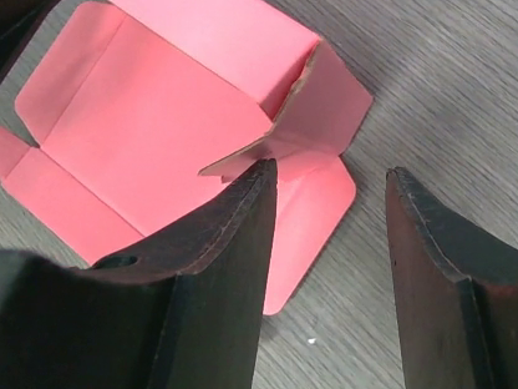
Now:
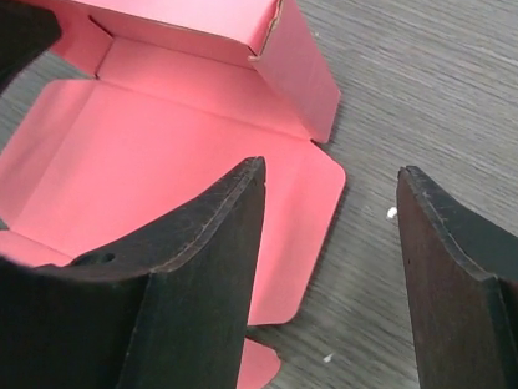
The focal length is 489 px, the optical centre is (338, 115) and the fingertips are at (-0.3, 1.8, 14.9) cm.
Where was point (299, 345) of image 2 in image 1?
[289, 321]
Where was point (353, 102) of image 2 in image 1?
[392, 88]
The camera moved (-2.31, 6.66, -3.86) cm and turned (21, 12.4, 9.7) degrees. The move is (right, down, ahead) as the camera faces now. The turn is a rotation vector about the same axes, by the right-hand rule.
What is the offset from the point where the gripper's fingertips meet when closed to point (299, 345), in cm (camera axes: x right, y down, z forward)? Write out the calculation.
In image 1: (289, 321)
Lens distortion: small
Corrected for the turn = (289, 321) rotated by (-21, -12.4, -9.7) degrees = (214, 621)
Shift in y = 621 - 345 = 276 px
Pixels from centre = 621 - 115 = 506 px
Depth = (focal length * move down - pixels from centre * move ahead) / shift = (489 * 6.66 - 506 * (-3.86)) / 276 = (3256.74 - (-1953.16)) / 276 = 5209.9 / 276 = 18.9 cm
Right of the camera = (x - centre x) * depth / focal length = (299 - 338) * 18.9 / 489 = -1.5 cm
Down from the camera = (y - centre y) * depth / focal length = (345 - 115) * 18.9 / 489 = 8.9 cm
From the fingertips = (right, down, depth) - fingertips = (-1.5, 8.9, 18.9) - (-0.3, 1.8, 14.9) = (-1.2, 7.1, 4.0) cm
Between the fingers? no
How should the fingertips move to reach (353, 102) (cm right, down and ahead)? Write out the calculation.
In image 1: (392, 88)
Lens distortion: small
Corrected for the turn = (392, 88) rotated by (-21, -12.4, -9.7) degrees = (295, 272)
Shift in y = 272 - 102 = 170 px
Pixels from centre = 272 - 115 = 157 px
Depth = (focal length * move down - pixels from centre * move ahead) / shift = (489 * 6.66 - 157 * (-3.86)) / 170 = (3256.74 - (-606.02)) / 170 = 3862.76 / 170 = 22.7 cm
Right of the camera = (x - centre x) * depth / focal length = (353 - 338) * 22.7 / 489 = 0.7 cm
Down from the camera = (y - centre y) * depth / focal length = (102 - 115) * 22.7 / 489 = -0.6 cm
From the fingertips = (right, down, depth) - fingertips = (0.7, -0.6, 22.7) - (-0.3, 1.8, 14.9) = (1.0, -2.4, 7.8) cm
Between the fingers? no
